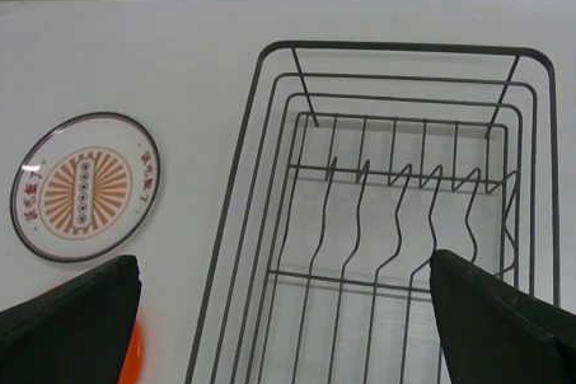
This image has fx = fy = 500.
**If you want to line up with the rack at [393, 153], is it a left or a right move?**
right

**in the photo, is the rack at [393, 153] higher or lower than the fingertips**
higher

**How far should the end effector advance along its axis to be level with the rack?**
283 mm

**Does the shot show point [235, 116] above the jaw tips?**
yes

